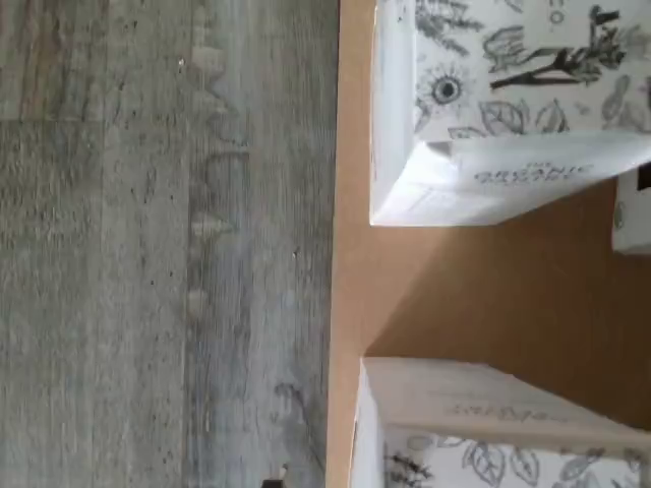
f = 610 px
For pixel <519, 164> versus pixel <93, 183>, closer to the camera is pixel <519, 164>.
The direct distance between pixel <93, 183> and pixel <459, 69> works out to 310 millimetres.
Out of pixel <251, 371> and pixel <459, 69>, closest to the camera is pixel <459, 69>.
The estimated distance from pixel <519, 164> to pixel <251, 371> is 274 millimetres.
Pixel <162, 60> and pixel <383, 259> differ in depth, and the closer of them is pixel <383, 259>.
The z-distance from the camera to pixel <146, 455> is 384 millimetres.
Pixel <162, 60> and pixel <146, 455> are 251 millimetres apart.
